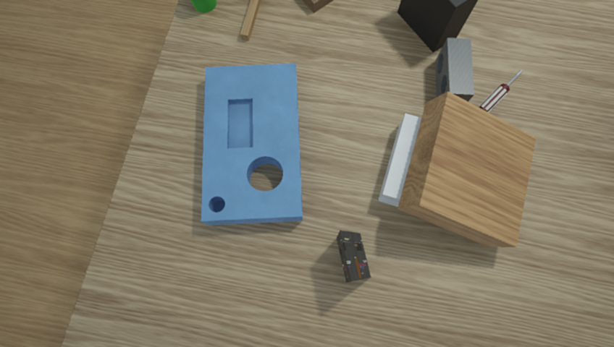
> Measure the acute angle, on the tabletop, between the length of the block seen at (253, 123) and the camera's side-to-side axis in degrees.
87
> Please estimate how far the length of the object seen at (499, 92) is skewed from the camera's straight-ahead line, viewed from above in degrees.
47
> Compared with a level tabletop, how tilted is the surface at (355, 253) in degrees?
66
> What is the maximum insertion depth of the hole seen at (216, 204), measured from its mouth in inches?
1
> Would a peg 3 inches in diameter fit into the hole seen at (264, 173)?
No
